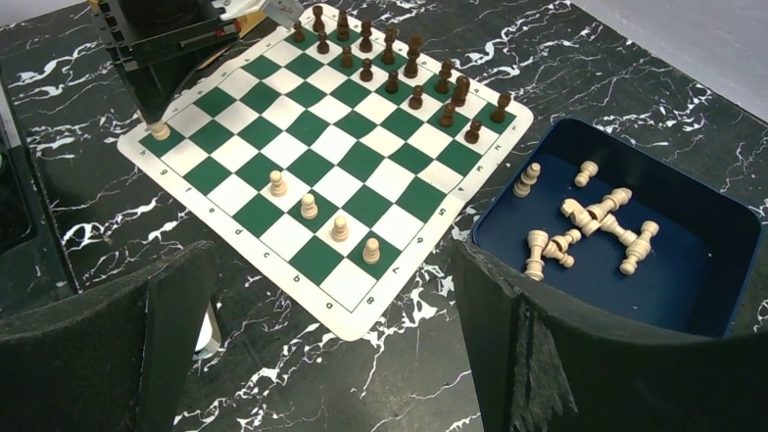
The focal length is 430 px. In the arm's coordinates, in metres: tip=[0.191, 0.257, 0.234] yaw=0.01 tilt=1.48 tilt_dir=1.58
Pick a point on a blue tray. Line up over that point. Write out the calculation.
Blue tray: pixel (680, 295)
Spot straight below the gripper: (344, 383)
Error right in the image ≈ 0.295 m
Error up in the image ≈ 0.067 m
Image right, in the arm's axes = (cos(yaw), sin(yaw)) = (cos(0.01), sin(0.01)) = (1.000, 0.010)
Image up, in the arm's axes = (-sin(yaw), cos(yaw)) = (-0.010, 1.000)
Move = error right · image right + error up · image up = 0.295 · (1.000, 0.010) + 0.067 · (-0.010, 1.000) = (0.294, 0.070) m
Goal = tip + move = (0.191, 0.257) + (0.294, 0.070) = (0.485, 0.327) m
Distance to move = √(0.294² + 0.070²) = 0.302 m
Already lined up (within 0.02 m)? 0.302 ≥ 0.02, so no
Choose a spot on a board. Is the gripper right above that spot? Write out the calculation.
Board: pixel (284, 114)
Spot straight below the gripper: (344, 383)
Error right in the image ≈ -0.066 m
Error up in the image ≈ 0.282 m
Image right, in the arm's axes = (cos(yaw), sin(yaw)) = (cos(0.01), sin(0.01)) = (1.000, 0.010)
Image up, in the arm's axes = (-sin(yaw), cos(yaw)) = (-0.010, 1.000)
Move = error right · image right + error up · image up = -0.066 · (1.000, 0.010) + 0.282 · (-0.010, 1.000) = (-0.069, 0.281) m
Goal = tip + move = (0.191, 0.257) + (-0.069, 0.281) = (0.122, 0.538) m
Distance to move = √((-0.069)² + 0.281²) = 0.289 m
Lined up (within 0.02 m)? 0.289 ≥ 0.02, so no
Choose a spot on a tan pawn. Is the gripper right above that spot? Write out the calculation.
Tan pawn: pixel (639, 250)
Spot straight below the gripper: (344, 383)
Error right in the image ≈ 0.264 m
Error up in the image ≈ 0.103 m
Image right, in the arm's axes = (cos(yaw), sin(yaw)) = (cos(0.01), sin(0.01)) = (1.000, 0.010)
Image up, in the arm's axes = (-sin(yaw), cos(yaw)) = (-0.010, 1.000)
Move = error right · image right + error up · image up = 0.264 · (1.000, 0.010) + 0.103 · (-0.010, 1.000) = (0.263, 0.106) m
Goal = tip + move = (0.191, 0.257) + (0.263, 0.106) = (0.454, 0.363) m
Distance to move = √(0.263² + 0.106²) = 0.284 m
Lined up (within 0.02 m)? 0.284 ≥ 0.02, so no
